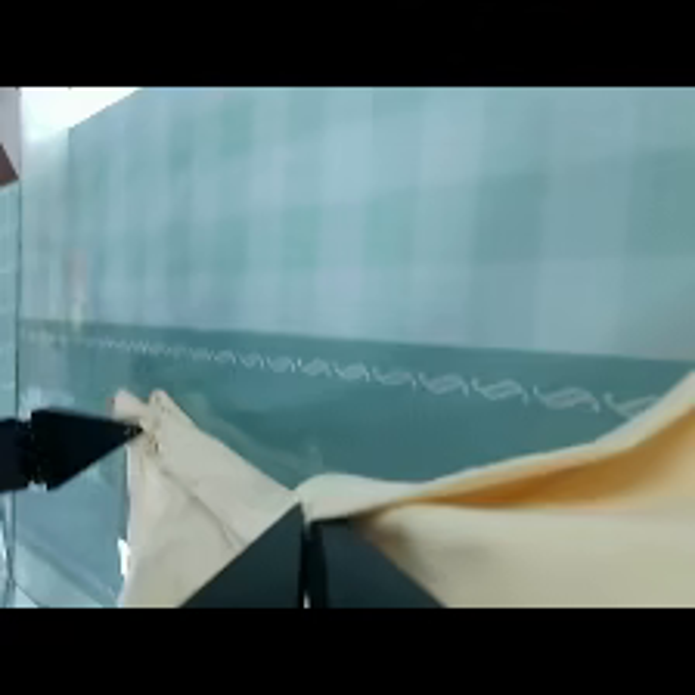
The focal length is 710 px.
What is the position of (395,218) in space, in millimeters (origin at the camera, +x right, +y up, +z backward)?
(50, 90, -377)

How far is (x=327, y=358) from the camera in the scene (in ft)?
1.379

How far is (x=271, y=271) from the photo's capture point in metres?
0.461

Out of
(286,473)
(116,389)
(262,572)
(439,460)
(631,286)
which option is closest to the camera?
(262,572)

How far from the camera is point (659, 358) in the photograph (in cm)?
27.2

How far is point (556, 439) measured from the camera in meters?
0.306

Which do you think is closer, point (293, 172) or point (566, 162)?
point (566, 162)

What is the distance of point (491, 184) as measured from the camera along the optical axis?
1.081 feet

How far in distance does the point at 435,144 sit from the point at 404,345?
102mm

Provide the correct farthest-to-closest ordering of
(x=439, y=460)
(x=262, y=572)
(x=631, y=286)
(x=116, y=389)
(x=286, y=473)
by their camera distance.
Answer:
(x=116, y=389) > (x=286, y=473) > (x=439, y=460) > (x=631, y=286) > (x=262, y=572)

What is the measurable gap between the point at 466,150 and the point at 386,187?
2.11 inches

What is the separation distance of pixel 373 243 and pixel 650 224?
5.89 inches

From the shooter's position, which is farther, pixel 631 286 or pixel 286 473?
pixel 286 473

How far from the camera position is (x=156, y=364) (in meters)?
0.579

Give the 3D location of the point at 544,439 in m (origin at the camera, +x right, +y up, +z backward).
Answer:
(0.106, -0.023, -0.311)

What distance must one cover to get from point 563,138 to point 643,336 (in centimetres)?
9.2

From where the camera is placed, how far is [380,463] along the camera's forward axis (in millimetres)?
387

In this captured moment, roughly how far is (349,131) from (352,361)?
130 millimetres

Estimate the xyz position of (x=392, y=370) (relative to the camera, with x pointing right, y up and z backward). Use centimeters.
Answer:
(4.9, 0.9, -38.0)

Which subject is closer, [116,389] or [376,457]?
[376,457]

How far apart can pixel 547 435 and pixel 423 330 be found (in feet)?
0.281

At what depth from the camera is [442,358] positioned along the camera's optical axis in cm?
35.3

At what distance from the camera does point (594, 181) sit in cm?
29.1
